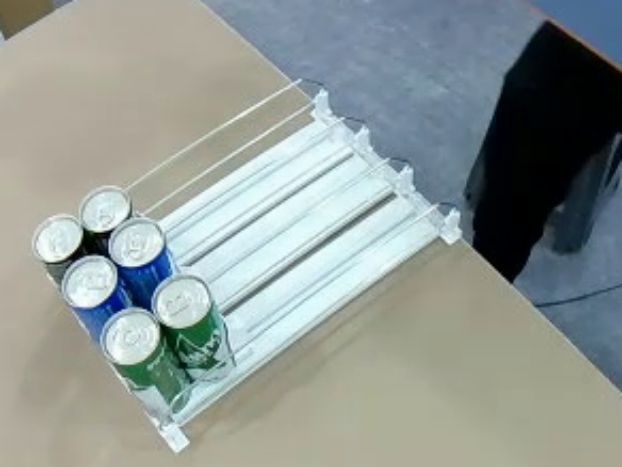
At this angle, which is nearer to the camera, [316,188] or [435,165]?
[316,188]

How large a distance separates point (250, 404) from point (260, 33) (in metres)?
1.725

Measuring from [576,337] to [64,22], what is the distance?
50.95 inches

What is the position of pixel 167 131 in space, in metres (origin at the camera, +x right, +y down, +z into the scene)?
(-0.178, -0.128, 0.935)

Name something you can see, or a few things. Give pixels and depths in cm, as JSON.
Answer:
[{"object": "dispenser", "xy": [239, 237], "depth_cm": 83.4}]

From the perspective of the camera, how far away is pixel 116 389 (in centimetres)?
75.5

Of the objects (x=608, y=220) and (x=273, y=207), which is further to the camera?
(x=608, y=220)

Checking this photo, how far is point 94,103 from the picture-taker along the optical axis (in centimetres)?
97.2

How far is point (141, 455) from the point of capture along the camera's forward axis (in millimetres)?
716

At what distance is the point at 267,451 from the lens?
2.323 feet

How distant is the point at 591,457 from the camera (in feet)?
2.221

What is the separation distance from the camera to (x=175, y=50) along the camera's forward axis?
3.323 feet

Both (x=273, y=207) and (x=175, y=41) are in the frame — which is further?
(x=175, y=41)

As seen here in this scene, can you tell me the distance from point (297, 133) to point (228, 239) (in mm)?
162

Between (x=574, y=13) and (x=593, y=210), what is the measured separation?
3.674 feet

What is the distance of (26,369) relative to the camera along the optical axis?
0.775 metres

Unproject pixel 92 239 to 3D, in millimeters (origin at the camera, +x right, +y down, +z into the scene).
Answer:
(-216, 2, 739)

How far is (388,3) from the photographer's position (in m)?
2.324
